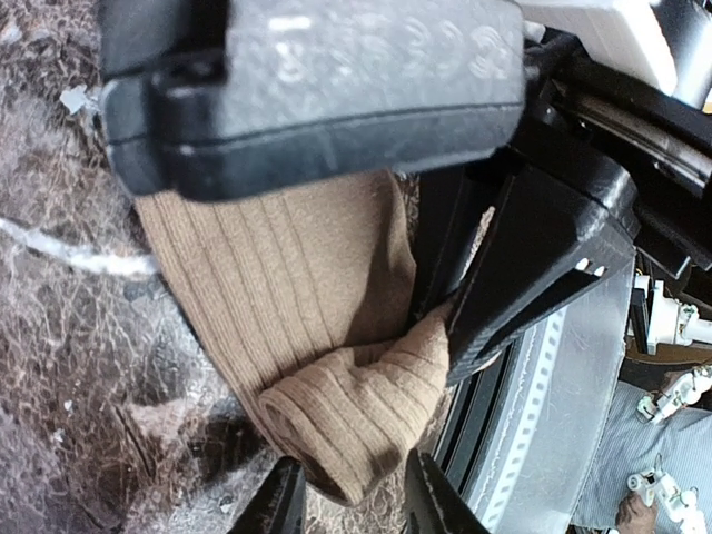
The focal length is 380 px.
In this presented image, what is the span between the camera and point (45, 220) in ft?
0.21

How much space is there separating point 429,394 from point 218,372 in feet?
0.19

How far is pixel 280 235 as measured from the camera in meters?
0.10

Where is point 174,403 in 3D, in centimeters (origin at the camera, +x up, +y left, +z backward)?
(-3.4, 4.3, -8.5)

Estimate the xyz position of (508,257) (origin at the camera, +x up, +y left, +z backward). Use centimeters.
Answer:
(0.3, -3.8, -8.4)

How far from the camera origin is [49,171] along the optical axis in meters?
0.06

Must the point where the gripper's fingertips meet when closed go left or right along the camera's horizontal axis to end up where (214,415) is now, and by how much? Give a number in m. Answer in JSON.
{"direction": "left", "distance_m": 0.038}

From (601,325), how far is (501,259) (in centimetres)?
37.5

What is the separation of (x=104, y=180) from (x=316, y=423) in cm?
7.6

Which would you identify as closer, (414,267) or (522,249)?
(522,249)

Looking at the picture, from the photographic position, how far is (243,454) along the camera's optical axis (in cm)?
9.8

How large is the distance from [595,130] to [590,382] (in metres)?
0.39

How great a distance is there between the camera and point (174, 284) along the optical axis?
3.13 inches

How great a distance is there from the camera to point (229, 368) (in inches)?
3.62

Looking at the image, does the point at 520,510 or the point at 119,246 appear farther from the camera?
the point at 520,510

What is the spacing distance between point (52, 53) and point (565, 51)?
11.9 cm

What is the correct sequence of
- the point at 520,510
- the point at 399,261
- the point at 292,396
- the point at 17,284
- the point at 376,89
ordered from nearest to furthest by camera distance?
1. the point at 376,89
2. the point at 17,284
3. the point at 292,396
4. the point at 399,261
5. the point at 520,510

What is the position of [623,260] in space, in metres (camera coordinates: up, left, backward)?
(0.002, -0.088, -0.099)

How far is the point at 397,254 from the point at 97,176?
0.298ft

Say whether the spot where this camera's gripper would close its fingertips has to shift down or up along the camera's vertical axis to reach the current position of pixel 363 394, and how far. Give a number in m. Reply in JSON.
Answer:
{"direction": "up", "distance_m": 0.022}

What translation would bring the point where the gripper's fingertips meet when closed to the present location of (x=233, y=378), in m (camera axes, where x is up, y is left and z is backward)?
(0.026, 0.032, 0.000)

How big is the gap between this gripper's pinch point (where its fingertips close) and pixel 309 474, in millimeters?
12

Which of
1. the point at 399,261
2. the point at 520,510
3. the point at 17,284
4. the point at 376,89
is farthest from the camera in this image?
the point at 520,510

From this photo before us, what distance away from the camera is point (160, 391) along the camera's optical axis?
0.272ft

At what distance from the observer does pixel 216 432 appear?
0.305 ft

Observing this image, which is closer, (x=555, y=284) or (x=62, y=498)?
(x=62, y=498)

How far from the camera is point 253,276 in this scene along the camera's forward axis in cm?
9.5
